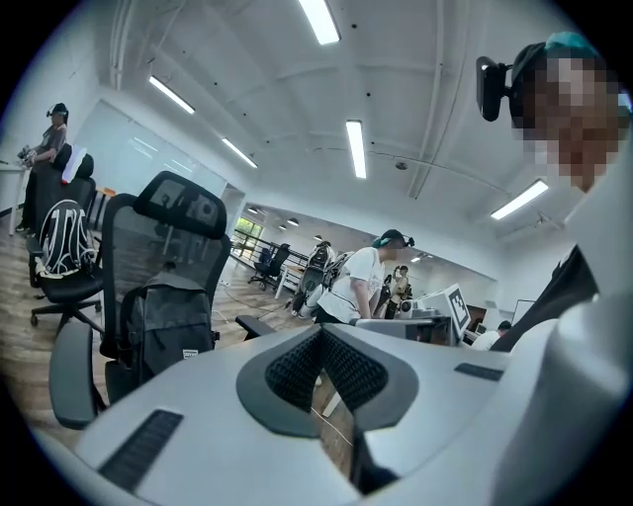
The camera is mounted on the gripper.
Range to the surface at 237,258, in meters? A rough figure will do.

4.60 meters.

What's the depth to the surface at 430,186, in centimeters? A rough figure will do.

278 centimeters.

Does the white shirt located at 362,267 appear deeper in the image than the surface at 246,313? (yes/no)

No.

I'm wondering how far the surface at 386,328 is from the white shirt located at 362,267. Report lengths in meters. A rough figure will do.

1.00 meters.

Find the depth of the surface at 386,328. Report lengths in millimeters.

153 millimeters.

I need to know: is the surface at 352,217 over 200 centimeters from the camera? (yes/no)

Yes.

